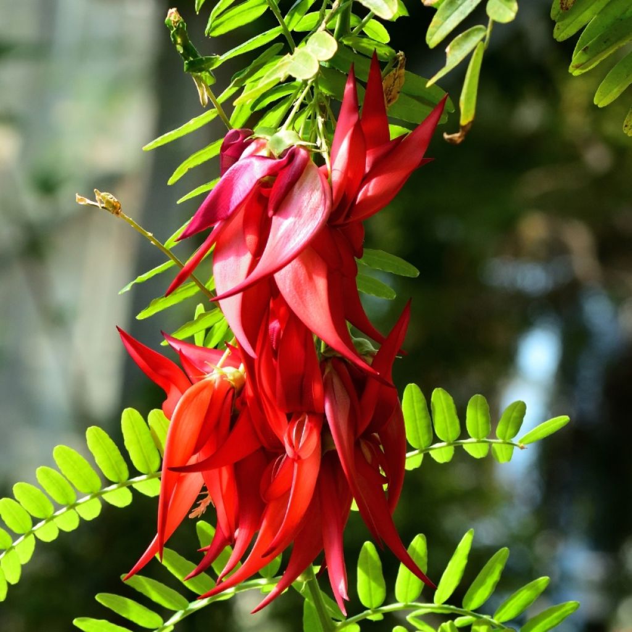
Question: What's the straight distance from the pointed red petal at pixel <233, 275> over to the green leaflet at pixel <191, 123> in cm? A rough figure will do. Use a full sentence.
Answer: From the pointed red petal at pixel <233, 275> to the green leaflet at pixel <191, 123> it is 10 centimetres.

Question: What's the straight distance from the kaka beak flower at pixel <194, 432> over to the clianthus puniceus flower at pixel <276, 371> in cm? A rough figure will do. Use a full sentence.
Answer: From the kaka beak flower at pixel <194, 432> to the clianthus puniceus flower at pixel <276, 371> it is 3 centimetres.

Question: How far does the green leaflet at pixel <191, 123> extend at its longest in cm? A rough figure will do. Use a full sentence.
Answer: The maximum extent of the green leaflet at pixel <191, 123> is roughly 4 centimetres.

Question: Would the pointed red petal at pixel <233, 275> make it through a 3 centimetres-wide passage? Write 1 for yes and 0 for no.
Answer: 1

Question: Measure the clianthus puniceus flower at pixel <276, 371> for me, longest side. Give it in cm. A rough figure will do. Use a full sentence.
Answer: The span of the clianthus puniceus flower at pixel <276, 371> along its longest direction is 15 centimetres.

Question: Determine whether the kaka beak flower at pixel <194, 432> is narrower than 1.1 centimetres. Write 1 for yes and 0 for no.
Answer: 0

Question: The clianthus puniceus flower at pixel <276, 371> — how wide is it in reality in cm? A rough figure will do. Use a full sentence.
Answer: A gripper closing on the clianthus puniceus flower at pixel <276, 371> needs an opening of about 7 centimetres.

